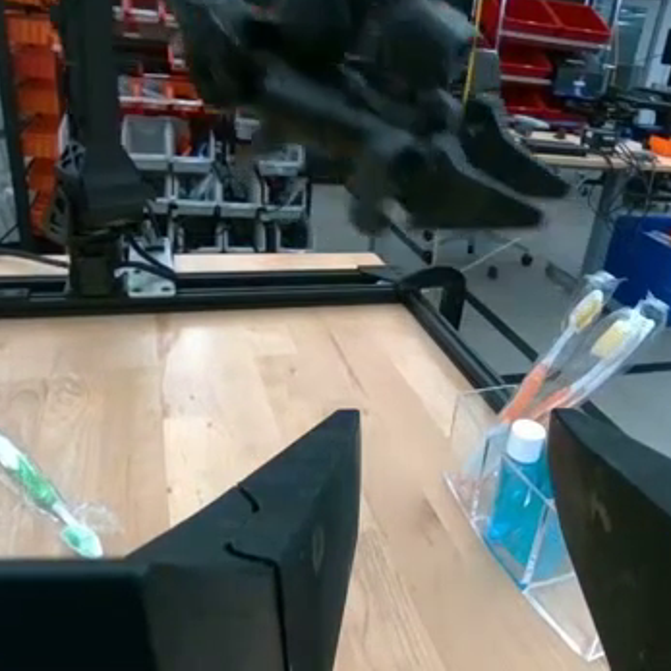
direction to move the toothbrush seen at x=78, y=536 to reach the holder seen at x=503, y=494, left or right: right
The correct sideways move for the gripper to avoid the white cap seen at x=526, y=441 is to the left.
